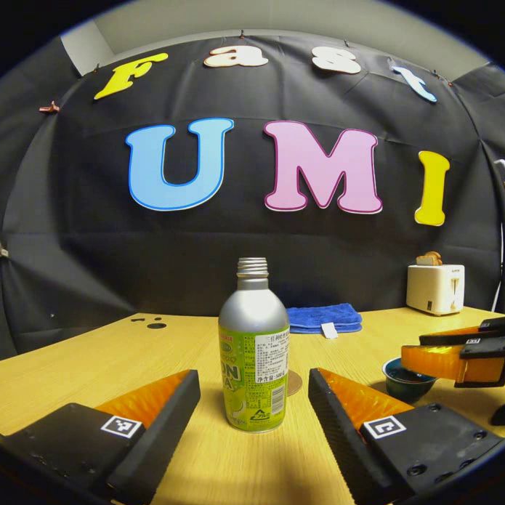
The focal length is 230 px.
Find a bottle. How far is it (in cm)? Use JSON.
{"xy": [253, 314], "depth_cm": 17.9}
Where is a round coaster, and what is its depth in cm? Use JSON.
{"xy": [296, 378], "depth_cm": 30.2}
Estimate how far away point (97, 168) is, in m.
0.53
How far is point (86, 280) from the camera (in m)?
0.60
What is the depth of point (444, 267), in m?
0.55
